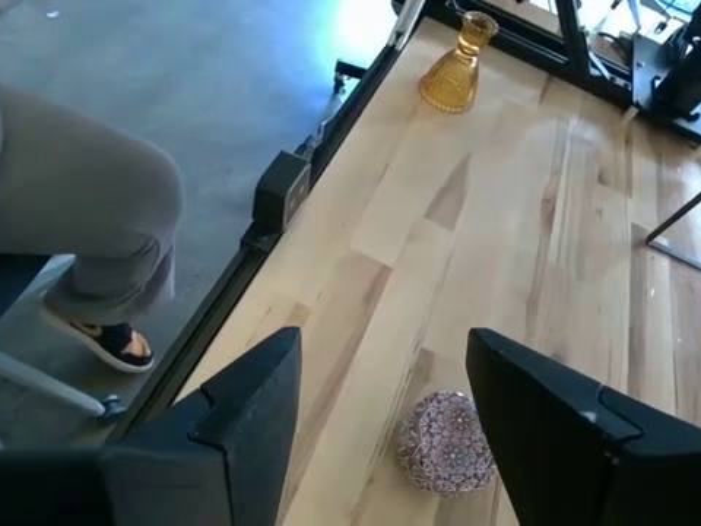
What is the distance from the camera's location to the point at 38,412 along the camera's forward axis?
3.228ft

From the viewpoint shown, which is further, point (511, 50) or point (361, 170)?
point (511, 50)

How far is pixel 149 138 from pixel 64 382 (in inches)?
31.50

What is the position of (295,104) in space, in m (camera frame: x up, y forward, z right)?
(0.584, 1.753, -0.202)

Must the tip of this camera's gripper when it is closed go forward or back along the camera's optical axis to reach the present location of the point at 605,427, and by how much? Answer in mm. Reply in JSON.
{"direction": "back", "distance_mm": 47}

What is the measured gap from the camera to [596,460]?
6.1 centimetres

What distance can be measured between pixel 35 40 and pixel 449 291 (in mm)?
1856

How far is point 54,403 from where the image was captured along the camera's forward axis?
0.999 meters

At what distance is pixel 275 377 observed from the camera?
80 mm

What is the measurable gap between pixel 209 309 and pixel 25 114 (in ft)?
1.517

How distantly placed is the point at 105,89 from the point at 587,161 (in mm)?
1552

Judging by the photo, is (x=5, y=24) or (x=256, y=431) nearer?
(x=256, y=431)

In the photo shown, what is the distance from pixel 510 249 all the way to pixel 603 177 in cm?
19.5

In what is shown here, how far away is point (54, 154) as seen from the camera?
0.605 m

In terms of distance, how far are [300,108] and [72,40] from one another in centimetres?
83.1

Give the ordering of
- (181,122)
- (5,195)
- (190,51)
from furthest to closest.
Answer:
(190,51) > (181,122) > (5,195)

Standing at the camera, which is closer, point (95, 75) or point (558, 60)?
point (558, 60)

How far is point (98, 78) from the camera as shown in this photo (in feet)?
5.211

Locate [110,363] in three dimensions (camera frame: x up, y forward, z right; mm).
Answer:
(-223, 1051, -535)

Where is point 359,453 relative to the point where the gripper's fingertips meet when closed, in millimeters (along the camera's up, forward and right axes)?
(-107, 204, -4)

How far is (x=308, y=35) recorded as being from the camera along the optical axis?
202.3cm

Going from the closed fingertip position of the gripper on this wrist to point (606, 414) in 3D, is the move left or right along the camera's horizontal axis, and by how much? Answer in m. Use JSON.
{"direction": "right", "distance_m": 0.025}

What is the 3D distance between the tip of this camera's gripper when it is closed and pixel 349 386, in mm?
238

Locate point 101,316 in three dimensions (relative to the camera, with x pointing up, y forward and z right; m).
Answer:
(-0.100, 0.886, -0.467)

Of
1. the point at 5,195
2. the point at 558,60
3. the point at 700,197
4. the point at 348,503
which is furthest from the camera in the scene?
the point at 558,60

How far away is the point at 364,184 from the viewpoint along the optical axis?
17.68 inches

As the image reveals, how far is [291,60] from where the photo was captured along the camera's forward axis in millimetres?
1896
